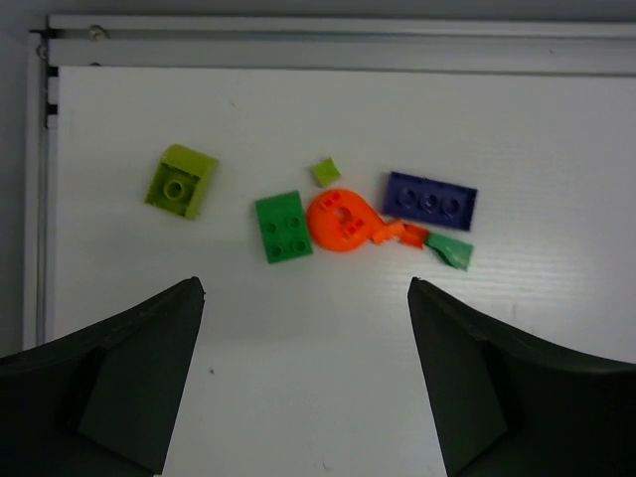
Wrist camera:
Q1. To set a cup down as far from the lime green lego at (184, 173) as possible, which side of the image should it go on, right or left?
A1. right

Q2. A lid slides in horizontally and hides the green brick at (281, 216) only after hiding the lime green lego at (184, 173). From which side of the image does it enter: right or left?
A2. left

